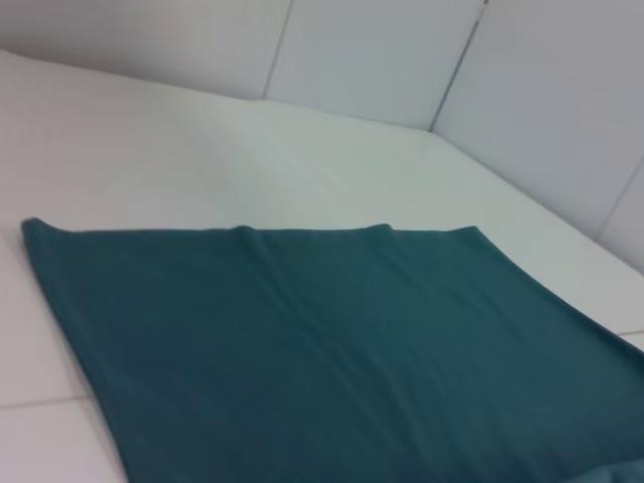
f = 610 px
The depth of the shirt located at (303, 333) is 447 mm.
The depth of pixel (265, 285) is 485 mm.
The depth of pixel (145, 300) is 416 mm.
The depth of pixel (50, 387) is 328 mm.
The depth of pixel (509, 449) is 414 mm.
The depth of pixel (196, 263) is 478 mm.
